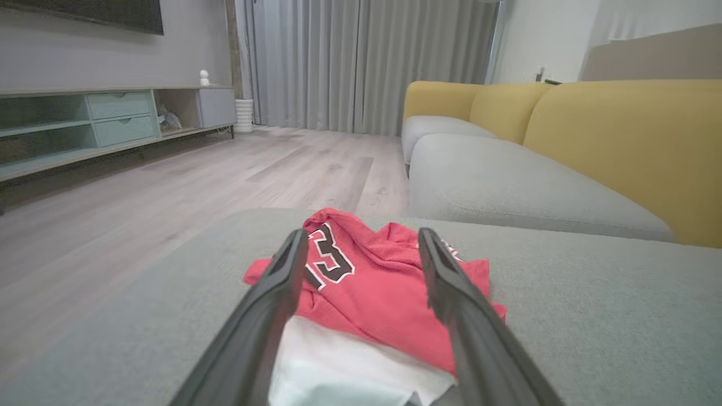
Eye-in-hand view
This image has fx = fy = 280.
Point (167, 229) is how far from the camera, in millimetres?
About 1077 millimetres.

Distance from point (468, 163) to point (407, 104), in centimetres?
About 212.7 centimetres.

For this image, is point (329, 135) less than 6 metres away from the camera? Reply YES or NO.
YES.

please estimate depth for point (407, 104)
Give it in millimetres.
About 2756 millimetres.

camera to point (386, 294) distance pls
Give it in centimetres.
About 23.2 centimetres.

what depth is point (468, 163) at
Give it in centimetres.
About 85.8 centimetres.

